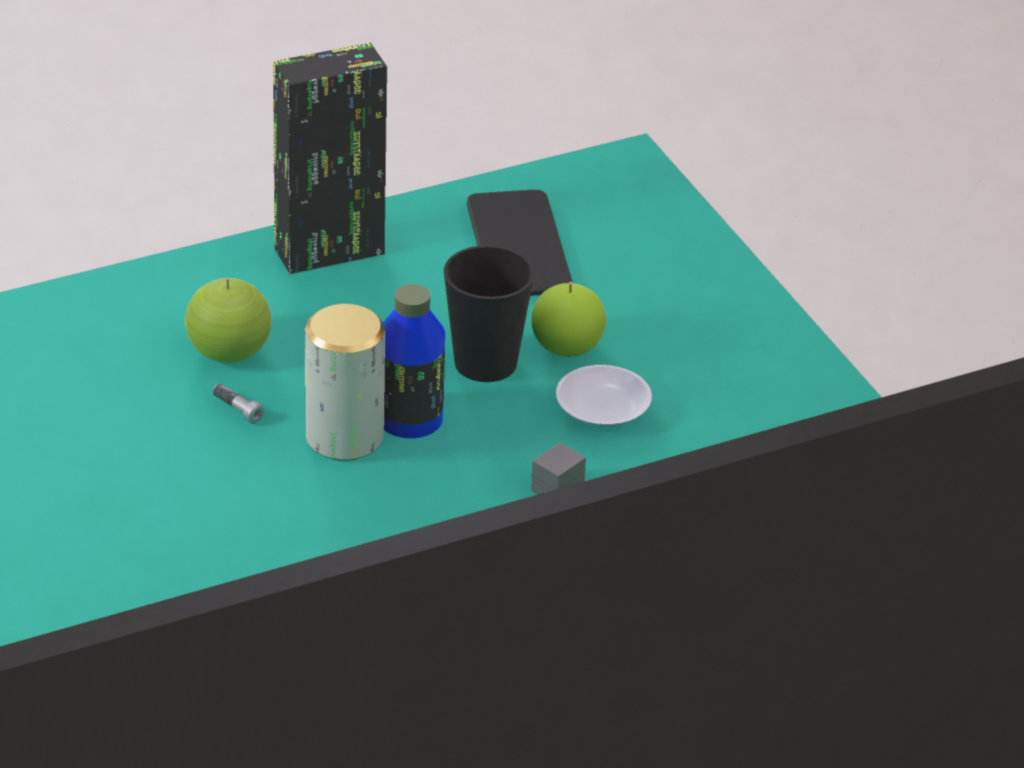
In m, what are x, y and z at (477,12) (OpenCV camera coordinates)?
(-0.049, -0.531, 5.247)

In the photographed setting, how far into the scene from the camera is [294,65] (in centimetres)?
321.2

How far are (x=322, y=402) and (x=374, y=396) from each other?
4.4 centimetres

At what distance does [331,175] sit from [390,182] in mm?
1641

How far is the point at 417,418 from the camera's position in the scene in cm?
312.0

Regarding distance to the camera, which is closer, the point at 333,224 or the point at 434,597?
the point at 434,597

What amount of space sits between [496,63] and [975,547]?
2815mm

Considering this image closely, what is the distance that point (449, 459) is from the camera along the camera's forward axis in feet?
10.211

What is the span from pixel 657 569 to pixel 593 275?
1.072 metres

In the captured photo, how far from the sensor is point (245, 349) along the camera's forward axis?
3177 mm

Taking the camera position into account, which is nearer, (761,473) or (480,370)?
(761,473)

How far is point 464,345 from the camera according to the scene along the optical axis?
317.6cm

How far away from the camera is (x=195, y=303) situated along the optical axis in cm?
317.8

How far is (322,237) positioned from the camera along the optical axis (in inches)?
130.02

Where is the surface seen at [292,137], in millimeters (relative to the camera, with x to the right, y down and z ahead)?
(-193, -216, 3223)

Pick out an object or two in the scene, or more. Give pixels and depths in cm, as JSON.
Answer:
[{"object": "block", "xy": [557, 469], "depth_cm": 305.5}, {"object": "phone", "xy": [522, 231], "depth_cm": 336.5}]

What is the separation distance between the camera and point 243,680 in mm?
2172

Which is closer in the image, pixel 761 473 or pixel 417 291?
pixel 761 473
